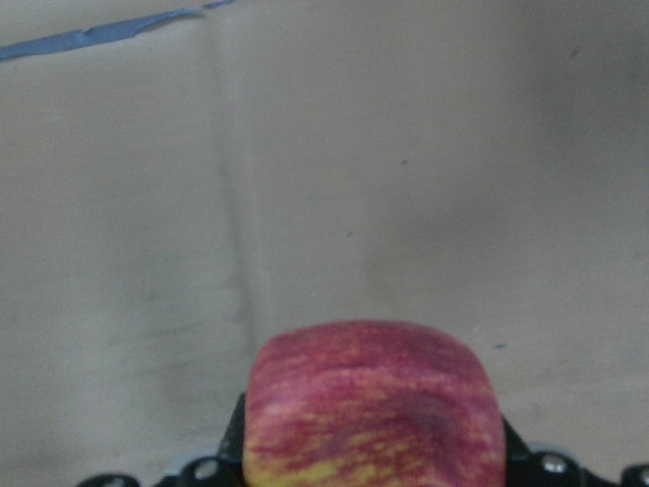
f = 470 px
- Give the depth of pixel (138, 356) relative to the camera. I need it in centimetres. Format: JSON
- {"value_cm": 26.3}
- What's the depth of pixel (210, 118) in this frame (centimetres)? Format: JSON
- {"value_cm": 25.6}
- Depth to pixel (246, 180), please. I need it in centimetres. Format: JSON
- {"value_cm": 25.7}
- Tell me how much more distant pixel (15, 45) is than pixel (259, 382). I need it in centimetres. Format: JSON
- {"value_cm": 13.8}
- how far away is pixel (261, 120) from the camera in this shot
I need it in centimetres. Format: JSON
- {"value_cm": 25.5}
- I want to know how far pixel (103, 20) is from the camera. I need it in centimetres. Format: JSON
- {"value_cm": 25.6}
